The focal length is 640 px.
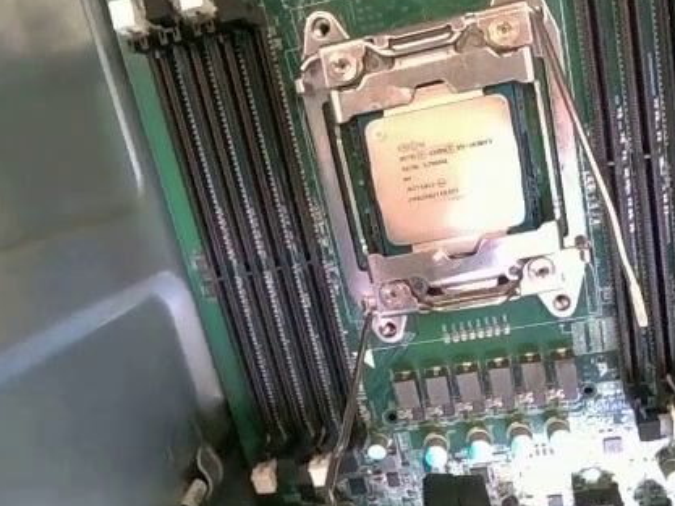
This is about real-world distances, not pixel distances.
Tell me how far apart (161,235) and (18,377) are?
7.8 centimetres

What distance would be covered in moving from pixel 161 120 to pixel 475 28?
0.099m

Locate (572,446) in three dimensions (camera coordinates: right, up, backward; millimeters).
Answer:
(79, -66, -204)

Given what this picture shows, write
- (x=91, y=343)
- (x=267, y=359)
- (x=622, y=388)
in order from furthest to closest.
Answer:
(x=267, y=359), (x=622, y=388), (x=91, y=343)

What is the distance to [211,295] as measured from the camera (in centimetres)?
21.8

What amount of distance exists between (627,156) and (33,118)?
0.159 metres

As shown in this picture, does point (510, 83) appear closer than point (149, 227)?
Yes

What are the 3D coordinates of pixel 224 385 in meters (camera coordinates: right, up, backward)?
(-0.040, -0.047, -0.227)

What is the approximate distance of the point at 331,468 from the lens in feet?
0.679

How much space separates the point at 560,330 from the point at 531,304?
0.042ft

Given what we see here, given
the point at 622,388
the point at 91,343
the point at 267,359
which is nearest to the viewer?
the point at 91,343

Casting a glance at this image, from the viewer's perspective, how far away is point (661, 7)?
167mm

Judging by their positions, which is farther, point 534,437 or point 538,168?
point 534,437

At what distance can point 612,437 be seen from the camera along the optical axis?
20.0 centimetres

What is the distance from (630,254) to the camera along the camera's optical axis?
185 mm

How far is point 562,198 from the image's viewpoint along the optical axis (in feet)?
0.607

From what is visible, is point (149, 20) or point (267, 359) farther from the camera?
point (267, 359)

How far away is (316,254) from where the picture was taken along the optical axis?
0.670ft

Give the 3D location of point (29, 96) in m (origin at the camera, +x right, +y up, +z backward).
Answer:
(-0.075, 0.038, -0.168)

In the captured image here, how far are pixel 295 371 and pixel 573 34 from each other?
0.447 ft

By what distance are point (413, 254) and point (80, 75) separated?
4.21 inches

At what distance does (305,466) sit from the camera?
0.212 metres

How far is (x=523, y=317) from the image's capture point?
0.198 metres
